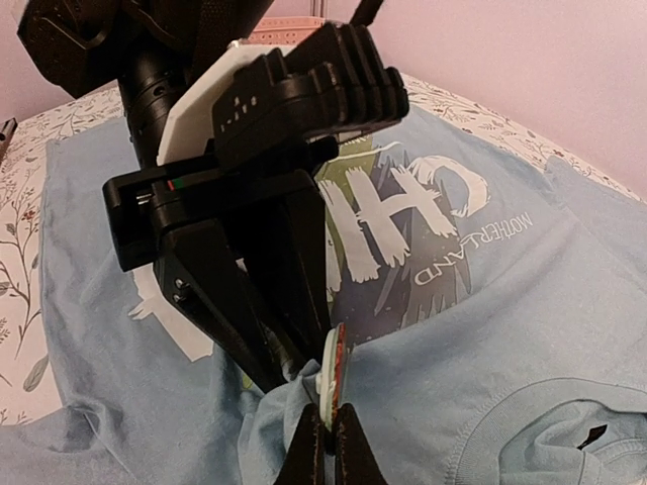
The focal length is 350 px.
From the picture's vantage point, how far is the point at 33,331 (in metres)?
0.158

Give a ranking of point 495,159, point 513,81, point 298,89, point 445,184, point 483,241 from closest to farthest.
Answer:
1. point 298,89
2. point 483,241
3. point 445,184
4. point 495,159
5. point 513,81

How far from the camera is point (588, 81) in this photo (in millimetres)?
362

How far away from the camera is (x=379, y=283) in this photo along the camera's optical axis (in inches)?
8.18

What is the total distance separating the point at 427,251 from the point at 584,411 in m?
0.148

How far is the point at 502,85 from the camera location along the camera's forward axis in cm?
48.2

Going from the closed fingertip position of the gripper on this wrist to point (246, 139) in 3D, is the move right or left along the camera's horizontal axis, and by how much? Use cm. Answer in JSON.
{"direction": "left", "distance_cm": 2.1}

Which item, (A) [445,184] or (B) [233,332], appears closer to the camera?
(B) [233,332]

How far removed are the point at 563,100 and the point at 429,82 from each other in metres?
0.266

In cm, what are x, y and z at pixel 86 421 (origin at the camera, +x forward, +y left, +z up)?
(12.2, 11.5, -8.7)

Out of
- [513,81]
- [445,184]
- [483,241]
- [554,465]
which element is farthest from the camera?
[513,81]

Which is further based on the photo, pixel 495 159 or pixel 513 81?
pixel 513 81

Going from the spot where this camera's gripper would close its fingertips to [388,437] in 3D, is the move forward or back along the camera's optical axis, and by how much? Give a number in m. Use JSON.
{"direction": "forward", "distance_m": 0.040}

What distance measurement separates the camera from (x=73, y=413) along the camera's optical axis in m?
0.124

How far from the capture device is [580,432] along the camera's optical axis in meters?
0.129

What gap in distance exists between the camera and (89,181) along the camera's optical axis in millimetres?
279

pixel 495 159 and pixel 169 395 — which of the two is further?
pixel 495 159

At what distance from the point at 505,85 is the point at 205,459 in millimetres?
609

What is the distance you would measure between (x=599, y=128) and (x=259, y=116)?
0.534 meters

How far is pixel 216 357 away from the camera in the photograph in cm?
16.1

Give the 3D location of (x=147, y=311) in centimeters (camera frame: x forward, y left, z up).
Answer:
(17.9, 10.3, -4.1)

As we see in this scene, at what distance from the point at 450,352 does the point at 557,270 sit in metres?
0.127

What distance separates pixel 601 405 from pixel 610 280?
0.125 metres

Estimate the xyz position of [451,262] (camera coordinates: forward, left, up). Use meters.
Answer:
(0.223, -0.085, -0.015)

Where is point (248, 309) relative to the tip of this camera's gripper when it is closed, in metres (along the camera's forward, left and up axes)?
(0.028, 0.029, 0.027)

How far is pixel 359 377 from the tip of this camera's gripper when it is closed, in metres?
0.064

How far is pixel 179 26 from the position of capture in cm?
12.0
